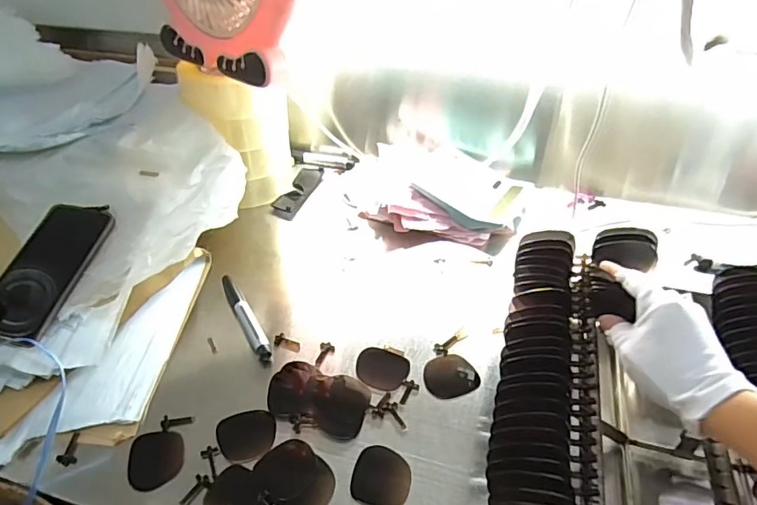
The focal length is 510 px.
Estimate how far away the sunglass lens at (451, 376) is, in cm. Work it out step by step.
Edges: (422, 379), (480, 379)
Actual size across the line of sight: about 5.8 cm
Size in the image = 480 - 422 = 58 px
Distance from the camera = focal length * actual size / size in the image = 510 * 5.8 / 58 = 51.0 cm
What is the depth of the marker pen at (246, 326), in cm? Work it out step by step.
Edges: (224, 275), (270, 364)
Actual size across the line of sight: about 11.2 cm
Size in the image = sqrt((270 - 224)^2 + (364 - 275)^2) = 100 px
Distance from the camera = focal length * actual size / size in the image = 510 * 11.2 / 100 = 57.1 cm
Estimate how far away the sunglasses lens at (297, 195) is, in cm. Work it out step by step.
Edges: (319, 168), (281, 218)
Actual size across the line of sight: about 9.5 cm
Size in the image = sqrt((319 - 281)^2 + (218 - 168)^2) = 63 px
Distance from the camera = focal length * actual size / size in the image = 510 * 9.5 / 63 = 76.9 cm
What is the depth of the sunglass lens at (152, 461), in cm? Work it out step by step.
Edges: (156, 431), (155, 489)
Actual size across the line of sight: about 5.2 cm
Size in the image = sqrt((156 - 155)^2 + (489 - 431)^2) = 58 px
Distance from the camera = focal length * actual size / size in the image = 510 * 5.2 / 58 = 45.7 cm
